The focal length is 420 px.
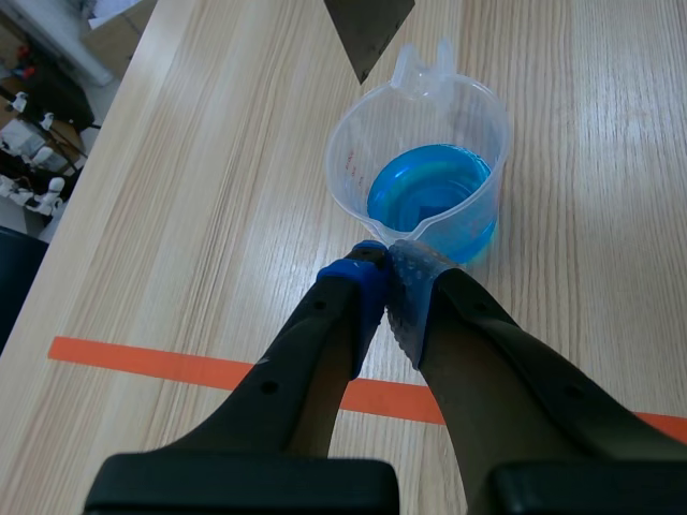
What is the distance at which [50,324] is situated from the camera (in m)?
0.378

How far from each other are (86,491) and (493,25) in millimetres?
465

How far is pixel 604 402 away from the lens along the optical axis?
6.3cm

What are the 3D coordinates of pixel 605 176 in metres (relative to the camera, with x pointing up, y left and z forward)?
(0.054, -0.157, 0.254)

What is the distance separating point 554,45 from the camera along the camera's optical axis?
30.4 centimetres

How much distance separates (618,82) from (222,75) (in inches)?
13.92

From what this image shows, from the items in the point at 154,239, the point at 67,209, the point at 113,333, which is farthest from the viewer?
the point at 67,209

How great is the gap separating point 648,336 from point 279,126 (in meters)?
0.311

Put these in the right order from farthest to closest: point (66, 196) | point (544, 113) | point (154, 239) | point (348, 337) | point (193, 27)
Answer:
point (66, 196), point (193, 27), point (154, 239), point (544, 113), point (348, 337)

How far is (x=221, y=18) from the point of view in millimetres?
476

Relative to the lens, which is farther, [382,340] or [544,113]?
[544,113]

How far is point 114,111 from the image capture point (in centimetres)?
48.0

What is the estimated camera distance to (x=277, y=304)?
0.990 feet

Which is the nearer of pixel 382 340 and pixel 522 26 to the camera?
pixel 382 340

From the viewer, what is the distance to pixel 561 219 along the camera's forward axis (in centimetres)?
25.4

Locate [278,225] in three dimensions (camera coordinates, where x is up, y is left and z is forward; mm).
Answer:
(31, 53, 329)

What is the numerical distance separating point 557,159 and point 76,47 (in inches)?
87.54

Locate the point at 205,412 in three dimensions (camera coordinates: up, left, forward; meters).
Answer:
(-0.101, 0.097, 0.288)

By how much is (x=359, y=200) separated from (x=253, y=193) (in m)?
0.136

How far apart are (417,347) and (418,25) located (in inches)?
13.47

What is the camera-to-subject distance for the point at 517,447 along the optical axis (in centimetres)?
6.9

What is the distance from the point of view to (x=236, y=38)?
1.480ft
